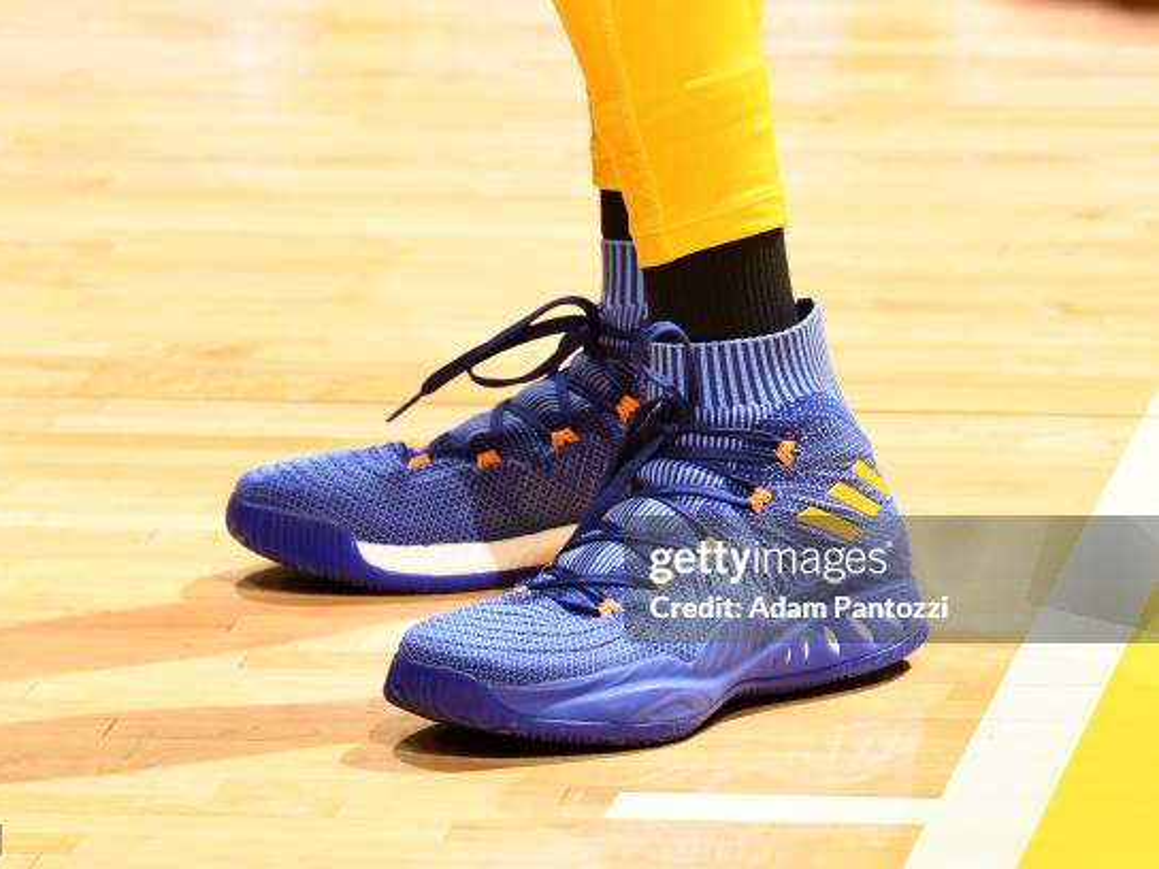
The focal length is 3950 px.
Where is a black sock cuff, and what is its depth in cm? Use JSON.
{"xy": [727, 290], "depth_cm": 241.1}
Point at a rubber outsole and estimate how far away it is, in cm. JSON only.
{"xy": [518, 723], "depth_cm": 233.9}
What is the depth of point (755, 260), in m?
2.410
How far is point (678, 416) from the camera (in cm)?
245.3
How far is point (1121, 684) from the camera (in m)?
2.436
